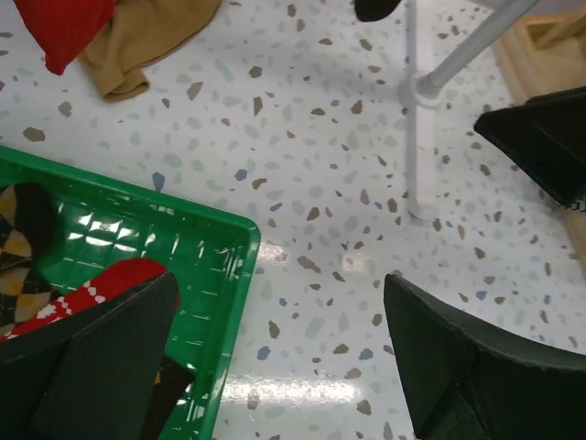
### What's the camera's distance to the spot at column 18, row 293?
30.9 centimetres.

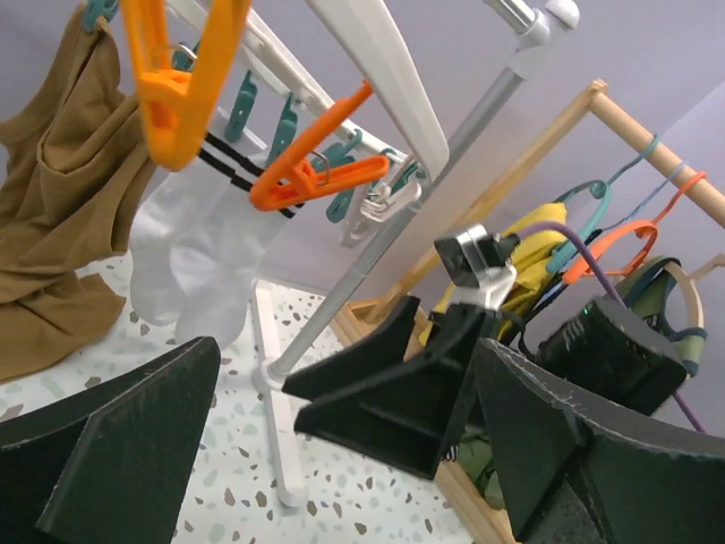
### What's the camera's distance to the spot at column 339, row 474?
62.7 centimetres.

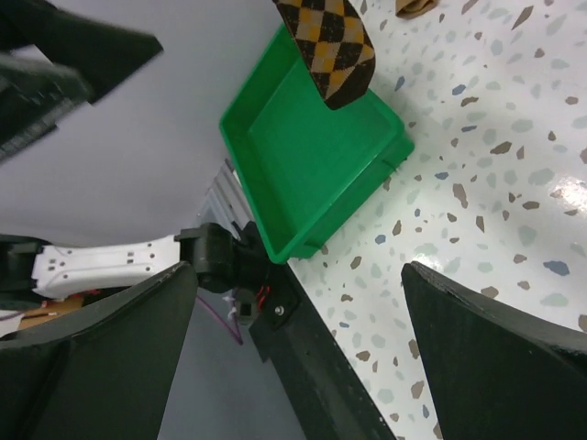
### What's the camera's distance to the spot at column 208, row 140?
73.5 centimetres.

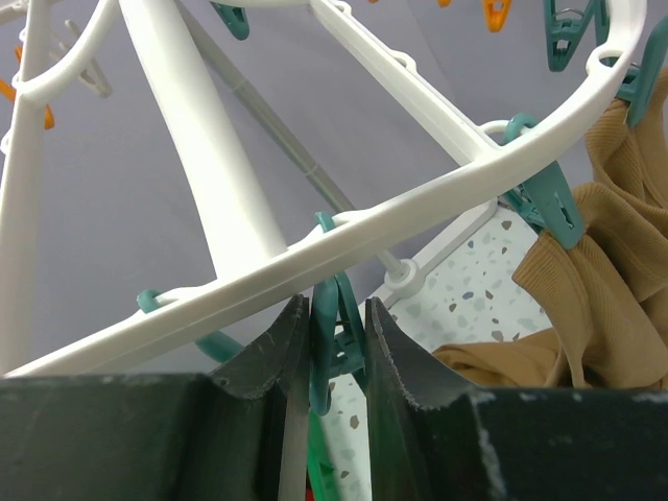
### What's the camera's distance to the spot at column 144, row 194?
50.0 centimetres.

